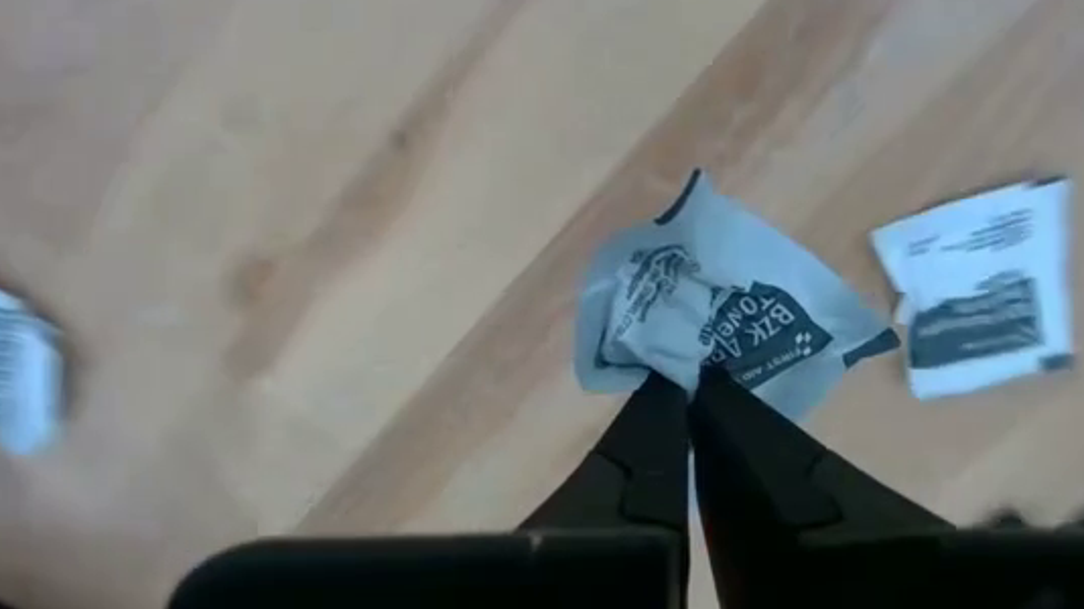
Q: In the robot's view, is the small silvery packet seen at (x=973, y=256) wider than 10 centimeters?
[A] No [B] Yes
A: A
Q: To place the small silvery packet seen at (x=973, y=256) at the white packet seen at (x=13, y=356), which direction across the image would it travel, left or right?
[A] right [B] left
A: B
